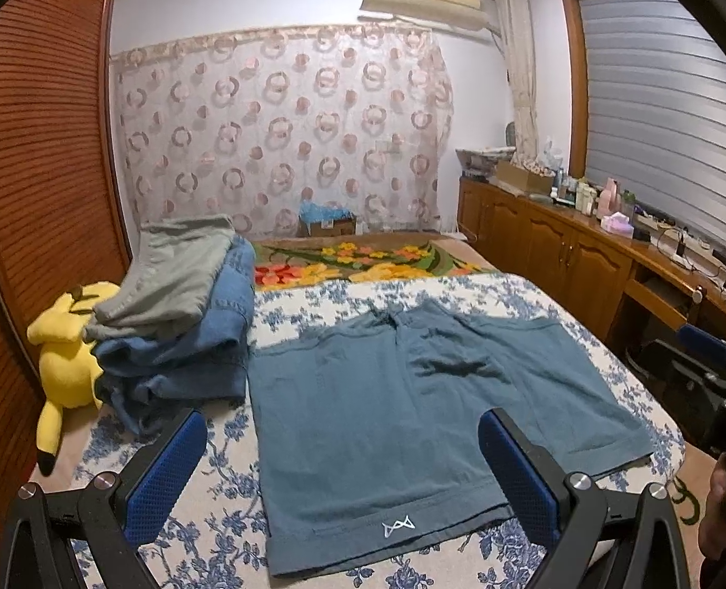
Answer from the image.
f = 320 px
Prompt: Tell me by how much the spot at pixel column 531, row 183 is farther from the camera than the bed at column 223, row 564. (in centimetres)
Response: about 153 cm

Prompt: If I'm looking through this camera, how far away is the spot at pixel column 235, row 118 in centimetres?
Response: about 170 cm

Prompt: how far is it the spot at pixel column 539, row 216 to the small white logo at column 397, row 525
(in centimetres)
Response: about 176 cm

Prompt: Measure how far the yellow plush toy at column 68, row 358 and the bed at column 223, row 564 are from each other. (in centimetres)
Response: about 53 cm

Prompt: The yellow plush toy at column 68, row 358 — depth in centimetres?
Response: about 41 cm

